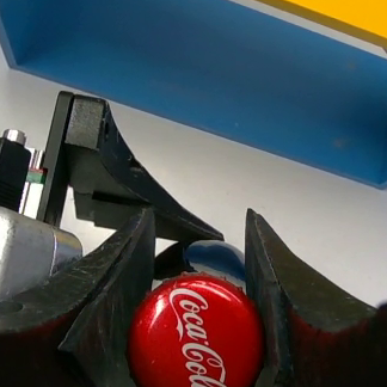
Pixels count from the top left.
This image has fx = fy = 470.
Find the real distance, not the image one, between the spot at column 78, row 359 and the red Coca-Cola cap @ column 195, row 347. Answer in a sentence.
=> The straight-line distance between the spot at column 78, row 359 and the red Coca-Cola cap @ column 195, row 347 is 0.03 meters.
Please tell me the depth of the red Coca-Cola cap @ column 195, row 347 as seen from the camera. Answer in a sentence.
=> The distance between the camera and the red Coca-Cola cap @ column 195, row 347 comes out to 0.09 meters.
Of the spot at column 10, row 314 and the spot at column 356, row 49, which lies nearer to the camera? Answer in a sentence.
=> In the depth comparison of the spot at column 10, row 314 and the spot at column 356, row 49, the closer one is the spot at column 10, row 314.
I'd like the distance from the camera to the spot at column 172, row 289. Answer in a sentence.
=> Measured from the camera, the spot at column 172, row 289 is 0.09 meters away.
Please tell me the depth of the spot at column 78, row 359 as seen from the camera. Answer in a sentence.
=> The z-distance from the camera to the spot at column 78, row 359 is 0.07 meters.
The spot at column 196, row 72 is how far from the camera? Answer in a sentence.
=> In this image, the depth of the spot at column 196, row 72 is roughly 0.61 meters.
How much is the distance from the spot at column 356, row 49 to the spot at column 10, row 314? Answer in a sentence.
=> A straight line from the spot at column 356, row 49 to the spot at column 10, row 314 would be 0.69 meters long.
